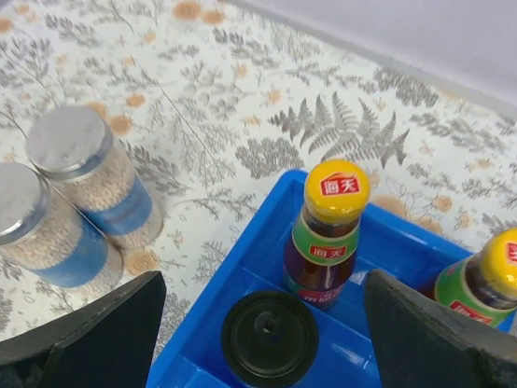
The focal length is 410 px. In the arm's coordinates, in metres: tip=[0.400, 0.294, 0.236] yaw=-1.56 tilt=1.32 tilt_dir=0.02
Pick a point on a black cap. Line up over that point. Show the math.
Black cap: pixel (270, 330)
Where the gripper would land: (272, 329)
Error right in the image ≈ -0.001 m
Error up in the image ≈ -0.001 m
Image right, in the arm's axes = (cos(yaw), sin(yaw)) = (cos(-1.56), sin(-1.56)) = (0.011, -1.000)
Image up, in the arm's axes = (-sin(yaw), cos(yaw)) = (1.000, 0.011)
Move = error right × image right + error up × image up = -0.001 × (0.011, -1.000) + (-0.001) × (1.000, 0.011) = (-0.001, 0.001) m
Goal = tip + move = (0.400, 0.294) + (-0.001, 0.001) = (0.399, 0.295) m
Length of the move = √((-0.001)² + 0.001²) = 0.001 m
Already lined up (within 0.02 m)? 0.001 < 0.02, so yes
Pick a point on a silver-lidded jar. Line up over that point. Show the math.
Silver-lidded jar: pixel (17, 216)
Where the gripper would land: (272, 329)
Error right in the image ≈ -0.160 m
Error up in the image ≈ 0.068 m
Image right, in the arm's axes = (cos(yaw), sin(yaw)) = (cos(-1.56), sin(-1.56)) = (0.011, -1.000)
Image up, in the arm's axes = (-sin(yaw), cos(yaw)) = (1.000, 0.011)
Move = error right × image right + error up × image up = -0.160 × (0.011, -1.000) + 0.068 × (1.000, 0.011) = (0.066, 0.161) m
Goal = tip + move = (0.400, 0.294) + (0.066, 0.161) = (0.466, 0.455) m
Length of the move = √(0.066² + 0.161²) = 0.174 m
Already lined up (within 0.02 m)? 0.174 ≥ 0.02, so no
